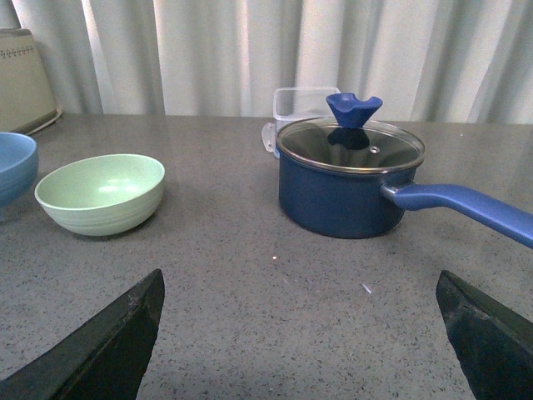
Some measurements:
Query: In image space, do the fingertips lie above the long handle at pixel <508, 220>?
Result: No.
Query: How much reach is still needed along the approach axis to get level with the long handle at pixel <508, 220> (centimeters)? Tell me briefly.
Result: Approx. 12.5 centimetres.
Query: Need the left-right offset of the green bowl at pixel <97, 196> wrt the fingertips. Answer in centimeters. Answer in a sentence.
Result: That's 22.6 centimetres to the left.
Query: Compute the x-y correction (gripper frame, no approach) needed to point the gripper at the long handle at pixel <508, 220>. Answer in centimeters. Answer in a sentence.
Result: Go 16.7 centimetres to the right and 6.0 centimetres down.
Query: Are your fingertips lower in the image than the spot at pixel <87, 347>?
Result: No.
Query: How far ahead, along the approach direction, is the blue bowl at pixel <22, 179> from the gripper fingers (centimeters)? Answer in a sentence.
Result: It's 25.1 centimetres.
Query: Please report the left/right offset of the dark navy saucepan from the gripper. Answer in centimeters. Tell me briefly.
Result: About 7.2 centimetres to the right.
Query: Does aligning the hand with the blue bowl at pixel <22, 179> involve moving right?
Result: no
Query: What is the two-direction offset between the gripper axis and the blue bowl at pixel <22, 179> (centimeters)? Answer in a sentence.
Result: In the gripper frame, pointing the fingers straight at the blue bowl at pixel <22, 179> calls for a shift of 27.9 centimetres to the left and 8.9 centimetres down.
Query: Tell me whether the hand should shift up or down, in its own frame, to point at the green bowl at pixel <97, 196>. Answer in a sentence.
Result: In the tool frame, the vertical direction toward the green bowl at pixel <97, 196> is down.
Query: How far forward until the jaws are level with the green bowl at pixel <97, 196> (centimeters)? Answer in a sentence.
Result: That'd be 29.3 centimetres.
